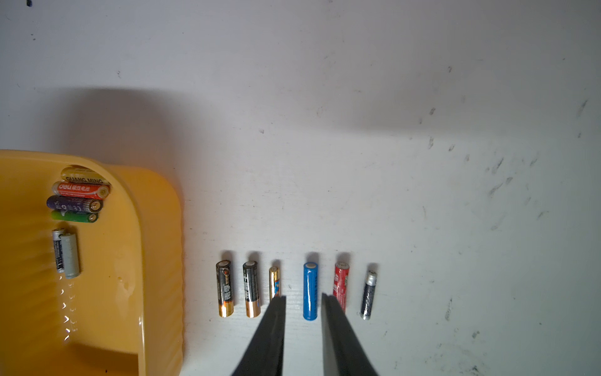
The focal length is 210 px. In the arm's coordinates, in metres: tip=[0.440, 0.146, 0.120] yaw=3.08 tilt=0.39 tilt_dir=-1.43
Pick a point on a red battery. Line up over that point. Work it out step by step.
Red battery: pixel (341, 273)
Going straight down, the gripper lands at: (309, 234)
Gap right in the picture ≈ 0.029 m
Gap up in the picture ≈ -0.028 m
Picture right, in the arm's axes = (cos(yaw), sin(yaw)) = (cos(3.08), sin(3.08)) = (-0.998, 0.062)
Picture up, in the arm's axes = (-sin(yaw), cos(yaw)) = (-0.062, -0.998)
Move = gap right · picture right + gap up · picture up = 0.029 · (-0.998, 0.062) + (-0.028) · (-0.062, -0.998) = (-0.027, 0.030) m
New position = tip + move = (0.440, 0.146) + (-0.027, 0.030) = (0.413, 0.176) m
Length of the move = √((-0.027)² + 0.030²) = 0.040 m
Already lined up (within 0.02 m)? 0.040 ≥ 0.02, so no
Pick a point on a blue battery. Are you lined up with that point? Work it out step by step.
Blue battery: pixel (310, 276)
Going straight down, the gripper lands at: (309, 234)
Gap right in the picture ≈ 0.001 m
Gap up in the picture ≈ -0.033 m
Picture right, in the arm's axes = (cos(yaw), sin(yaw)) = (cos(3.08), sin(3.08)) = (-0.998, 0.062)
Picture up, in the arm's axes = (-sin(yaw), cos(yaw)) = (-0.062, -0.998)
Move = gap right · picture right + gap up · picture up = 0.001 · (-0.998, 0.062) + (-0.033) · (-0.062, -0.998) = (0.001, 0.033) m
New position = tip + move = (0.440, 0.146) + (0.001, 0.033) = (0.441, 0.179) m
Length of the move = √(0.001² + 0.033²) = 0.033 m
Lined up (within 0.02 m)? 0.033 ≥ 0.02, so no
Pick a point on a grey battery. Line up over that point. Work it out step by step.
Grey battery: pixel (372, 276)
Going straight down, the gripper lands at: (309, 234)
Gap right in the picture ≈ 0.058 m
Gap up in the picture ≈ -0.032 m
Picture right, in the arm's axes = (cos(yaw), sin(yaw)) = (cos(3.08), sin(3.08)) = (-0.998, 0.062)
Picture up, in the arm's axes = (-sin(yaw), cos(yaw)) = (-0.062, -0.998)
Move = gap right · picture right + gap up · picture up = 0.058 · (-0.998, 0.062) + (-0.032) · (-0.062, -0.998) = (-0.056, 0.036) m
New position = tip + move = (0.440, 0.146) + (-0.056, 0.036) = (0.384, 0.182) m
Length of the move = √((-0.056)² + 0.036²) = 0.067 m
Already lined up (within 0.02 m)? 0.067 ≥ 0.02, so no
